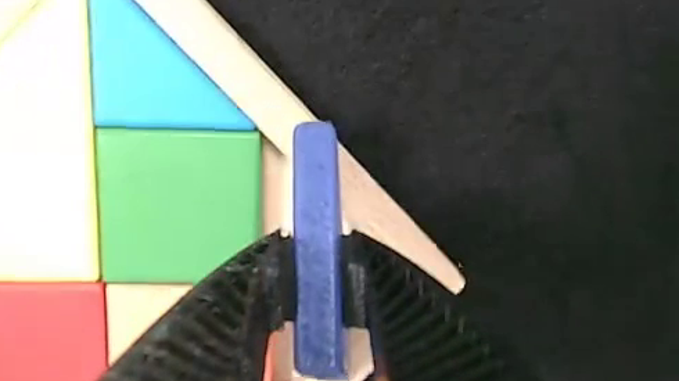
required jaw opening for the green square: 36 mm.
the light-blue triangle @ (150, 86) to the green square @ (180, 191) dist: 25 mm.
